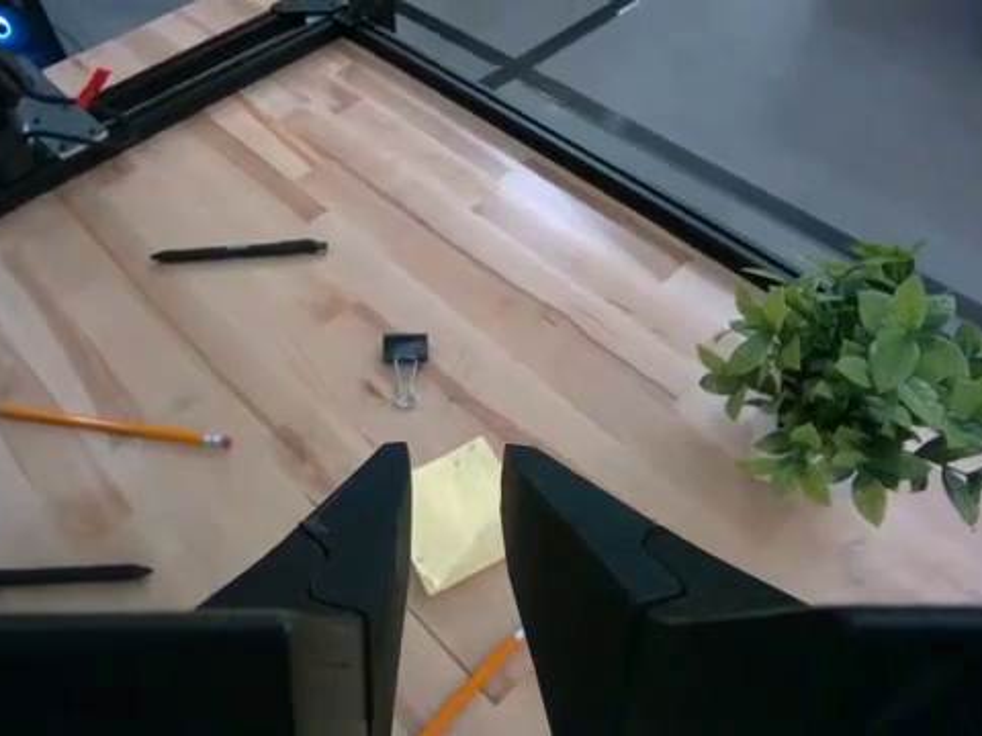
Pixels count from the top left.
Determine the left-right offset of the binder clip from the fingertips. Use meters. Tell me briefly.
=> Around 0.011 m left.
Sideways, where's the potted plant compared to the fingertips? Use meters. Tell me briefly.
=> 0.199 m right, roughly.
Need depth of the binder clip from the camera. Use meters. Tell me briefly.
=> The binder clip sits about 0.477 m away.
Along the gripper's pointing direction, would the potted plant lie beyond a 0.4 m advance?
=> Nope
